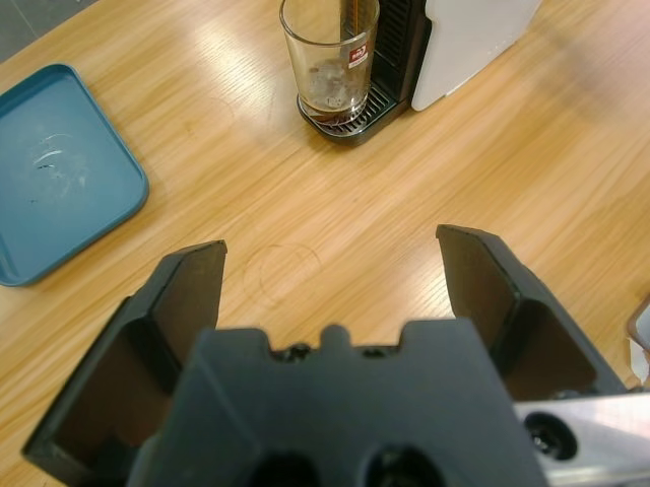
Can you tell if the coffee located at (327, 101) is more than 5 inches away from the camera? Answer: yes
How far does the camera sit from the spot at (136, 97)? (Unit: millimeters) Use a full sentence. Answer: From the viewpoint of this photo, the spot at (136, 97) is 339 millimeters away.
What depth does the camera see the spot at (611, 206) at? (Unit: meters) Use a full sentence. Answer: Seen from the camera, the spot at (611, 206) lies at a depth of 0.287 meters.
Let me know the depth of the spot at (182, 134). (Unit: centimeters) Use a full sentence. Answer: The estimated depth of the spot at (182, 134) from the camera is 32.4 centimeters.
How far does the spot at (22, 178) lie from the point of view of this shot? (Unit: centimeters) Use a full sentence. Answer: Measured from the camera, the spot at (22, 178) is 31.3 centimeters away.
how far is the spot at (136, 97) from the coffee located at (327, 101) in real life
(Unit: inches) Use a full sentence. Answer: A straight line from the coffee located at (327, 101) to the spot at (136, 97) would be 9.3 inches long.
